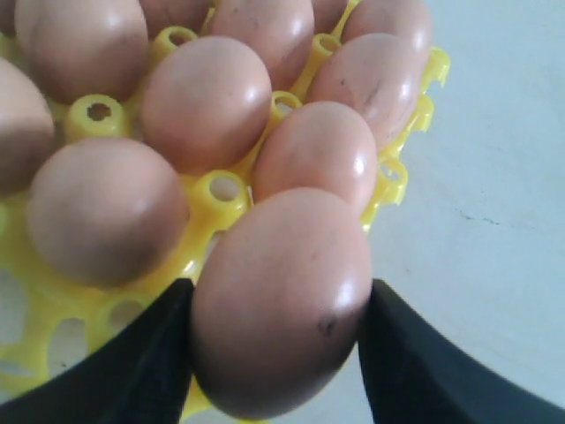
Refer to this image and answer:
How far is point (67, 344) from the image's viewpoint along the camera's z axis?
0.477 feet

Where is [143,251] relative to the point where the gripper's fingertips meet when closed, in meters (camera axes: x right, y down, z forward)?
(-0.039, -0.016, 0.004)

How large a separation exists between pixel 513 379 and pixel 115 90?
0.213 metres

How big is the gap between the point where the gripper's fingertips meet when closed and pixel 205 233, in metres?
0.039

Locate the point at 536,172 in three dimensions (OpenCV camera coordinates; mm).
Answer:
(165, -14, 285)

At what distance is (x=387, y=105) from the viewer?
0.564 ft

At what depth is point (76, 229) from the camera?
11.4 centimetres

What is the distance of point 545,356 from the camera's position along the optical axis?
213 mm

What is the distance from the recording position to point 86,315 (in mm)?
128

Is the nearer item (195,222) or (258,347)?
(258,347)

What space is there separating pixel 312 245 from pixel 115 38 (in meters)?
0.102

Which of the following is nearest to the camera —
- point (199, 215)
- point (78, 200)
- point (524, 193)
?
point (78, 200)

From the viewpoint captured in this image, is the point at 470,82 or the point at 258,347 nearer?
the point at 258,347

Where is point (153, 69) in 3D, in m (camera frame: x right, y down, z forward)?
(-0.049, -0.048, 0.168)

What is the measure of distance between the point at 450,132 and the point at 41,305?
24.6 cm

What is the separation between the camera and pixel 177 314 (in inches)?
3.86

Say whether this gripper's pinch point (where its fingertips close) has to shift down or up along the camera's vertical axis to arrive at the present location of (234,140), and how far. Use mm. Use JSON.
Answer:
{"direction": "up", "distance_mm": 50}

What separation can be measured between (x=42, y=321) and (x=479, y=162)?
249mm

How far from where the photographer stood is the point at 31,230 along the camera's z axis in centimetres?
12.0

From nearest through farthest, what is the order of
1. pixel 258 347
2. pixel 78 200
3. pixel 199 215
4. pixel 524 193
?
1. pixel 258 347
2. pixel 78 200
3. pixel 199 215
4. pixel 524 193

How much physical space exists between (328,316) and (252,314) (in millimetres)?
16

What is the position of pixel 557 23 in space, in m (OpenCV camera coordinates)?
(0.253, -0.157, 0.401)

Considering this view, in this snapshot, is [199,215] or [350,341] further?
[199,215]

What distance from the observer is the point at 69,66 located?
145 millimetres

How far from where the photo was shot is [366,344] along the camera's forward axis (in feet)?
0.355

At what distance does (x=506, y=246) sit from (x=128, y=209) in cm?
21.0

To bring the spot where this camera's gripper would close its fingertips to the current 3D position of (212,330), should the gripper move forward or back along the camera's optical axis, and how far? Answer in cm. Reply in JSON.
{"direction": "back", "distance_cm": 2.6}
